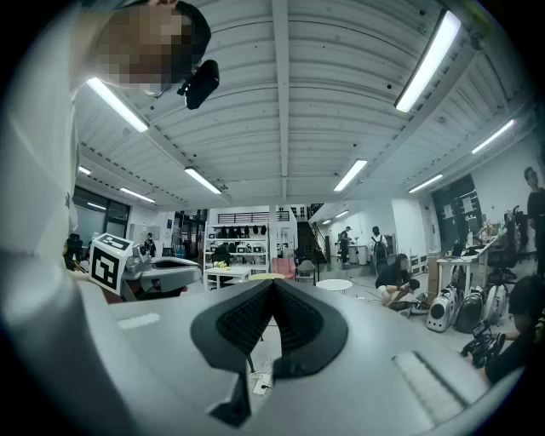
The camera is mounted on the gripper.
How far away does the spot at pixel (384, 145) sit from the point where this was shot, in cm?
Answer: 172
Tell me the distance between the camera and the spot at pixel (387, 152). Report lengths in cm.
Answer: 174
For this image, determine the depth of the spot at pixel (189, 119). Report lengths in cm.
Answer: 131
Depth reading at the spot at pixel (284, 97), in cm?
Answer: 105
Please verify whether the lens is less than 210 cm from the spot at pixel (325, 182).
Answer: No.
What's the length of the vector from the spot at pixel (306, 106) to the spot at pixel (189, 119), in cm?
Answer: 155
